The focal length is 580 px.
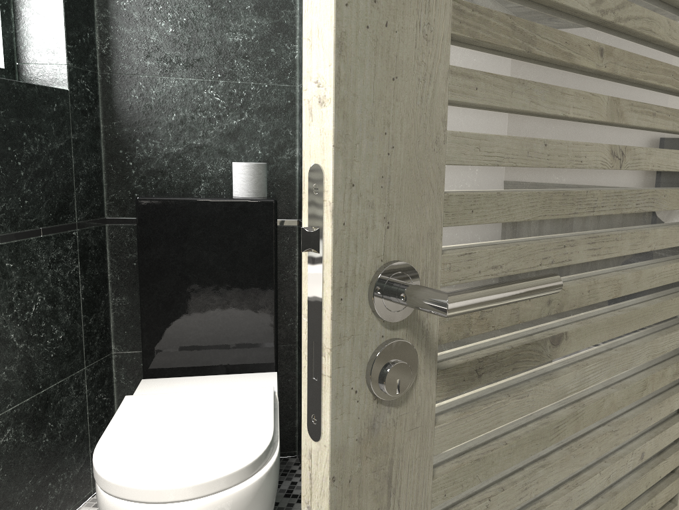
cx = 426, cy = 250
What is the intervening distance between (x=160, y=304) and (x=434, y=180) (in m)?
1.86

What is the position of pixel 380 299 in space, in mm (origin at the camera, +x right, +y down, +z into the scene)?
(-45, 48, 561)

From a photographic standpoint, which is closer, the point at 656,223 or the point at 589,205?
the point at 589,205

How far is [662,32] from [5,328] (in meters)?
1.98

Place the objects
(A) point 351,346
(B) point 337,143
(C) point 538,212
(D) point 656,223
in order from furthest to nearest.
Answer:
(D) point 656,223, (C) point 538,212, (A) point 351,346, (B) point 337,143

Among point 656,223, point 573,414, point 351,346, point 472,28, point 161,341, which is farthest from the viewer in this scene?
point 161,341

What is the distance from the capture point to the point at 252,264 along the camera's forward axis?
221 centimetres

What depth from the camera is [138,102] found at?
88.1 inches

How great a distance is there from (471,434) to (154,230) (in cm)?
177

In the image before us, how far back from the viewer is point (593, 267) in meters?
0.88

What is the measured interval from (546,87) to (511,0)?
0.11 metres

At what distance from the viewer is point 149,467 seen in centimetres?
150

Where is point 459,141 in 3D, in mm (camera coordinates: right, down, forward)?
(36, -116, 617)

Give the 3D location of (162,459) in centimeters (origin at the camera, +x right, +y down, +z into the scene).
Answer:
(-70, 56, 154)

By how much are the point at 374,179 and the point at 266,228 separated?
5.72ft

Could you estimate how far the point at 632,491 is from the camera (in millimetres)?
1043

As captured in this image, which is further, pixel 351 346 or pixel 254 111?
pixel 254 111

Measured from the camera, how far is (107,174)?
88.6 inches

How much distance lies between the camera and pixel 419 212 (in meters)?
0.59

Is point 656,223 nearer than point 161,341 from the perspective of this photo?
Yes

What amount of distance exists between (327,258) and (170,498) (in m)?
1.21

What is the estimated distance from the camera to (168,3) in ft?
7.25

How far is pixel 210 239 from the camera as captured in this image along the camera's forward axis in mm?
2156
